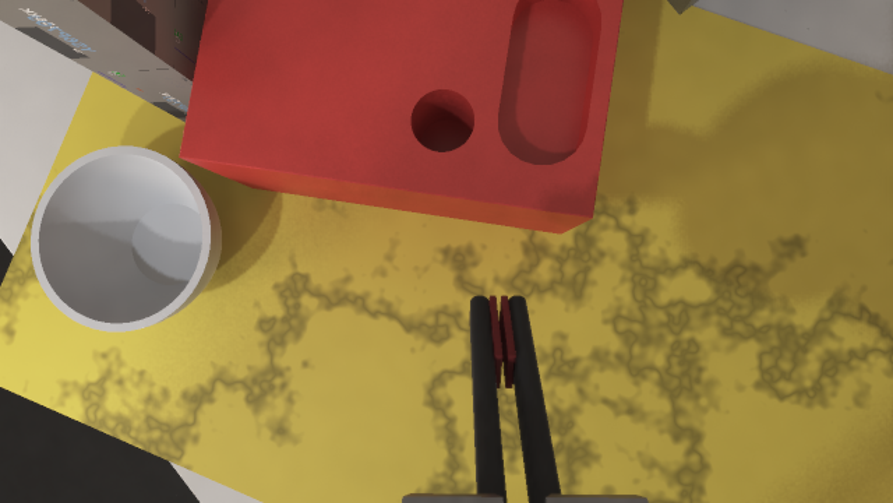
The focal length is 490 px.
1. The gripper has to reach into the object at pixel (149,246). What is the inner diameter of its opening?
7.4 cm
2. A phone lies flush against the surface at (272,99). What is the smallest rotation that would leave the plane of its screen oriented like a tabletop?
0 deg
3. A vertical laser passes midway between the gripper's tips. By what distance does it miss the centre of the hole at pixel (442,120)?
6.9 cm
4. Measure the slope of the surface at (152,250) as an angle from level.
0 deg
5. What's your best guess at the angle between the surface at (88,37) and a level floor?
90 deg
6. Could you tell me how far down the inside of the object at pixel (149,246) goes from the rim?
3.6 cm
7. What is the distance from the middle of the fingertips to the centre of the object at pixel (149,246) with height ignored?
16.0 cm
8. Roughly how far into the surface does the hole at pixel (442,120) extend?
3.5 cm
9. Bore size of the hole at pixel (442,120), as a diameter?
2.4 cm
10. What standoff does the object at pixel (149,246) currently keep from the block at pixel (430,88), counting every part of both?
0.9 cm
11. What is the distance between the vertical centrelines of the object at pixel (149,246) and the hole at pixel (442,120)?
14.8 cm
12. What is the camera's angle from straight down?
4 deg
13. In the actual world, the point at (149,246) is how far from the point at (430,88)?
17.0 cm
